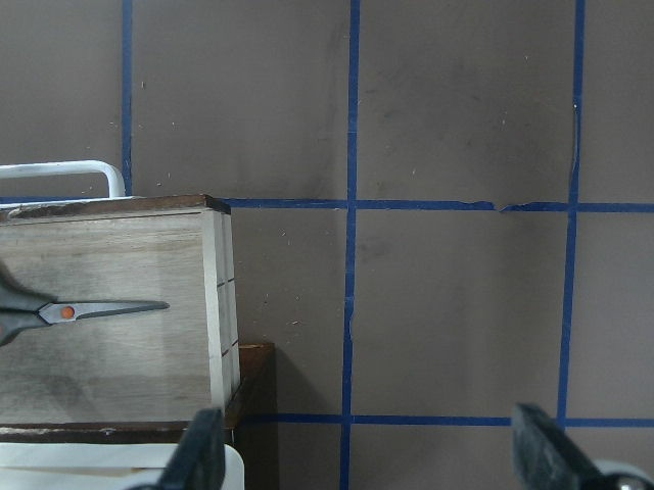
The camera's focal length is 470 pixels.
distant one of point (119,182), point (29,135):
point (29,135)
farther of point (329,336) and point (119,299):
point (329,336)
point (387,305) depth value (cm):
52.0
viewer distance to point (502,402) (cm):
52.6
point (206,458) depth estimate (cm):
12.6
